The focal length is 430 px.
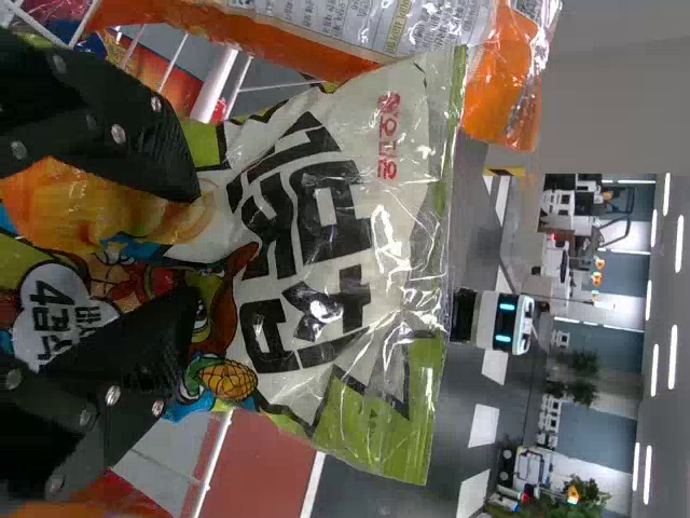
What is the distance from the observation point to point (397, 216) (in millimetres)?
131

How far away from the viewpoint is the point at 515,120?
195 millimetres

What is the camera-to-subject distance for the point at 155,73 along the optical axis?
260 mm

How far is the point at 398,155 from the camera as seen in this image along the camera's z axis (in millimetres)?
132

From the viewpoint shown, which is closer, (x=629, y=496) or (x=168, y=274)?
(x=168, y=274)

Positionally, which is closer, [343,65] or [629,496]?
[343,65]

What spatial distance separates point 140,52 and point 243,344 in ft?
0.70

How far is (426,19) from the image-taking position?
186 mm

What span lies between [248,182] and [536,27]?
15.4cm

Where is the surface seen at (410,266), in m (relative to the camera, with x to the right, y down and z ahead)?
(0.019, 0.003, 0.132)

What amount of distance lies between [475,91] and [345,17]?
6.7cm

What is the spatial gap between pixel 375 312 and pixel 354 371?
2.0 cm

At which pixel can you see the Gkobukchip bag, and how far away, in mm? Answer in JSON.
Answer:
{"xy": [399, 259], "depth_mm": 131}

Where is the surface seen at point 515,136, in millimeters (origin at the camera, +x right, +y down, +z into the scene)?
(77, -56, 197)

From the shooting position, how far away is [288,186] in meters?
0.13

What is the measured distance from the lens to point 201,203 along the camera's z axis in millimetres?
148

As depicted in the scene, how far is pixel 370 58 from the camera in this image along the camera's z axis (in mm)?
193

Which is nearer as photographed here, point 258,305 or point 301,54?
point 258,305
